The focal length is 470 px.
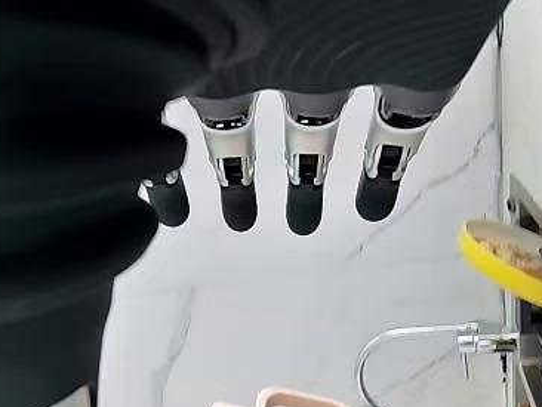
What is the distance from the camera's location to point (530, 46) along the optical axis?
0.678 meters

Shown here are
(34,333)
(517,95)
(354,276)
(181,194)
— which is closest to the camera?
(34,333)

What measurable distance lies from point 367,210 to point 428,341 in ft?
3.152

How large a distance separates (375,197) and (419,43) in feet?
0.348

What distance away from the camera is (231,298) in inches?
43.79

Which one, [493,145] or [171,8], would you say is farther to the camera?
[493,145]

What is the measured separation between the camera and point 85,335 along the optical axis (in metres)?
0.062

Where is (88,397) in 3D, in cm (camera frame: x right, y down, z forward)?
(-3.0, 3.1, 7.1)

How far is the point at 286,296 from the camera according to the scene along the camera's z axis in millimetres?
1082

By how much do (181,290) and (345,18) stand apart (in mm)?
1108

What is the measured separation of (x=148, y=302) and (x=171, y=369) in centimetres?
21.3

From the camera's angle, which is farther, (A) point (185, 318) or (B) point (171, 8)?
(A) point (185, 318)

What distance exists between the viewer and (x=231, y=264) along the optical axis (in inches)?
42.53

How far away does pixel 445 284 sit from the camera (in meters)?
0.988

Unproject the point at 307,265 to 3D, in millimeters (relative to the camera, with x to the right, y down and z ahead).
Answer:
(82, 143, 1047)

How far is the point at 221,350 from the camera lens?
117.0 centimetres

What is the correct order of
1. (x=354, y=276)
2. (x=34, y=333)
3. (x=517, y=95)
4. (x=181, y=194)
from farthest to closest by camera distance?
(x=354, y=276) → (x=517, y=95) → (x=181, y=194) → (x=34, y=333)

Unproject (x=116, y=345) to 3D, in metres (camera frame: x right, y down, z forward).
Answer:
(-0.426, 0.391, 1.233)

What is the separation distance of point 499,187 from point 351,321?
0.422 meters

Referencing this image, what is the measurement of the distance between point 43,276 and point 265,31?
47 millimetres

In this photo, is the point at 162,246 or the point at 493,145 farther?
the point at 162,246

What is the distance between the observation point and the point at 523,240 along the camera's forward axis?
2.137ft

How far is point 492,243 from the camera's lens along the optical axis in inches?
24.44
